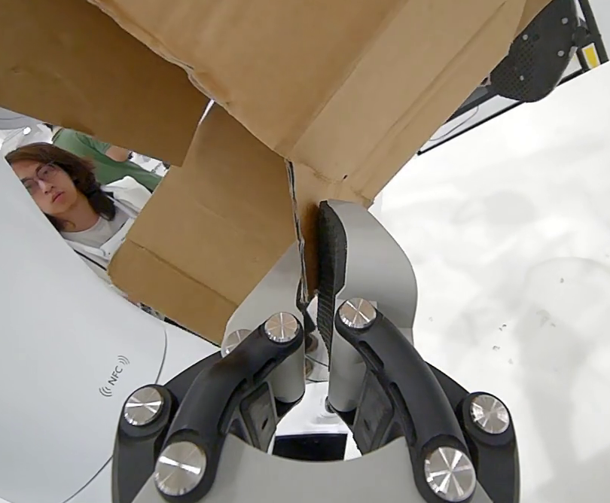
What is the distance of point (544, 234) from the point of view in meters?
0.337

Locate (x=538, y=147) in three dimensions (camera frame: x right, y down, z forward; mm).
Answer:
(284, -127, 405)

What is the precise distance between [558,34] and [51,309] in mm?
400

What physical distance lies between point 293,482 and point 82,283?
14.24 inches

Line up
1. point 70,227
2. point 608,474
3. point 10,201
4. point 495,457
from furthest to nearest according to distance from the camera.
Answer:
1. point 70,227
2. point 10,201
3. point 608,474
4. point 495,457

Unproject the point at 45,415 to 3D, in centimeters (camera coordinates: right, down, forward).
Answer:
(-21.1, 13.2, 31.2)

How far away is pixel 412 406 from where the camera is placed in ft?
0.223

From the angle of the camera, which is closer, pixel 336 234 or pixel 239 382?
pixel 239 382

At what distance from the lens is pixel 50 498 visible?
1.089 feet

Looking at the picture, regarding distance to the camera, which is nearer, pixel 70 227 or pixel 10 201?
pixel 10 201

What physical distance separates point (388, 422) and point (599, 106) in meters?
0.487

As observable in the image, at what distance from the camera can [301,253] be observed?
11.4 centimetres

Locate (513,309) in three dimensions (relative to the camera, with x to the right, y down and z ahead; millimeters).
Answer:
(189, 54, 318)

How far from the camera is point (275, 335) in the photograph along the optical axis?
85 mm

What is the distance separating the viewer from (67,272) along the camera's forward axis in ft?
1.138

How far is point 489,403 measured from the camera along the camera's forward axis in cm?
7.1

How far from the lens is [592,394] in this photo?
0.781 feet

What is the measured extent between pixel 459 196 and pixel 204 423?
45.7 cm

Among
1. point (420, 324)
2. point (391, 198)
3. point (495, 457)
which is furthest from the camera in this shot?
point (391, 198)

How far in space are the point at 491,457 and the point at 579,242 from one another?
32.9cm

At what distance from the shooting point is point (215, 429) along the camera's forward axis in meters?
0.067

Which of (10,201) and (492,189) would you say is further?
(492,189)

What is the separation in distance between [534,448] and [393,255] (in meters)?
0.245
